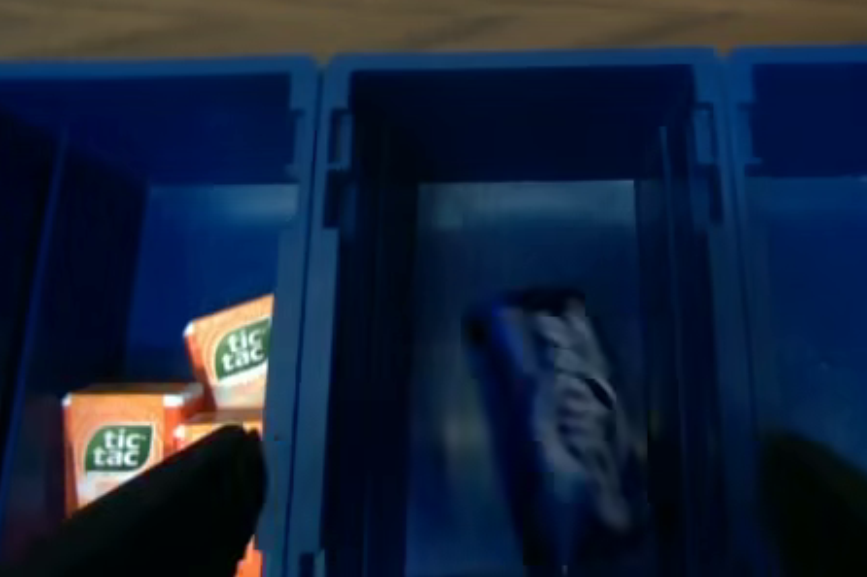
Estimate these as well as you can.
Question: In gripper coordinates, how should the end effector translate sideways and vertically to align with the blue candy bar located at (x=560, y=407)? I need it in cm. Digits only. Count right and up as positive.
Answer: (1.0, -4.8)

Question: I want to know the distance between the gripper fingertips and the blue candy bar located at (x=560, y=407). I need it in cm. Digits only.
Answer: 7.6

